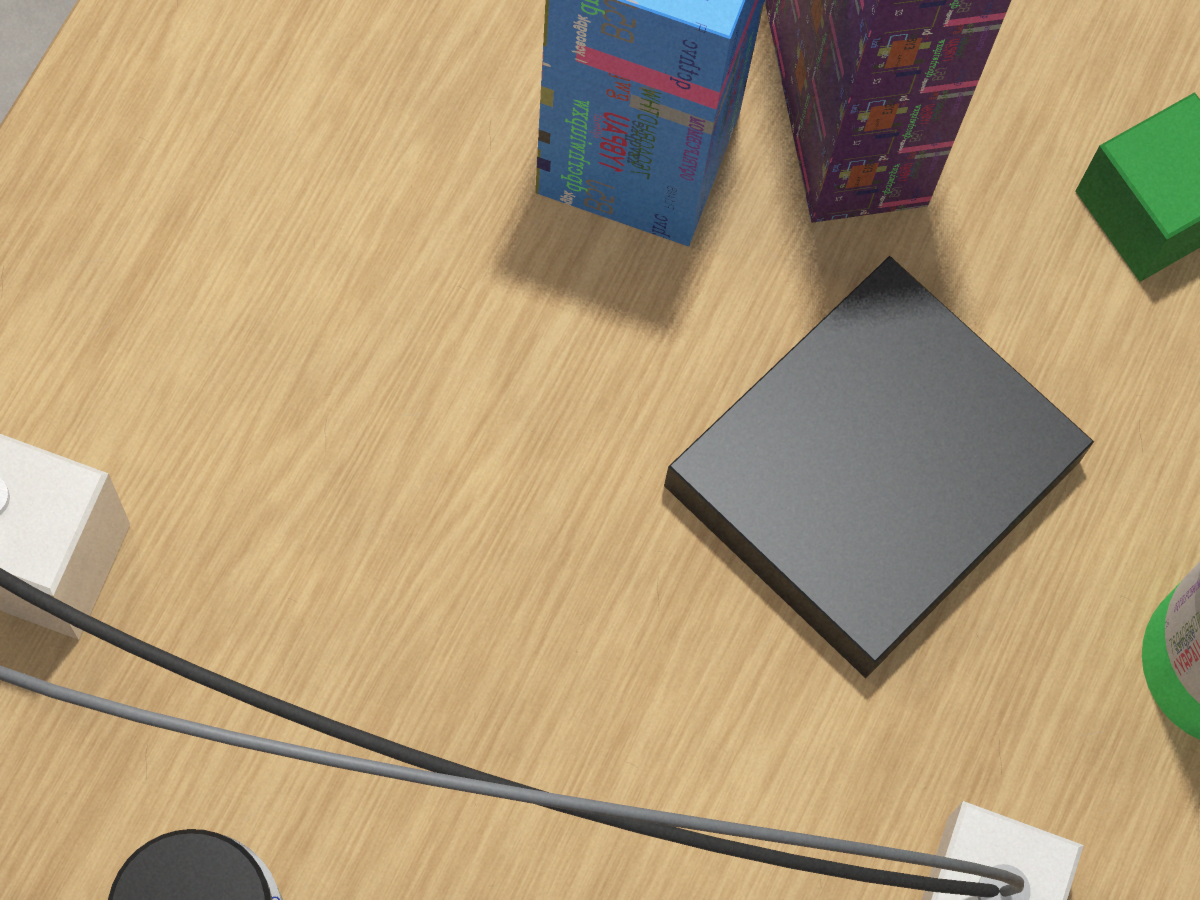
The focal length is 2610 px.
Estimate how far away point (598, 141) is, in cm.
110.3
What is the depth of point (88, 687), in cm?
109.5
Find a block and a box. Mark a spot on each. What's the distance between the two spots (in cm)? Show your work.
Block: pixel (1149, 188), depth ≈ 113.4 cm
Box: pixel (876, 465), depth ≈ 111.2 cm
Gap in the image plane ≈ 17.1 cm
Depth gap = 113.4 - 111.2 = 2.2 cm
Distance = sqrt(gap in the image plane^2 + depth gap^2) = sqrt(17.1^2 + 2.2^2) = 17.2 cm
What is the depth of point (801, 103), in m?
1.159
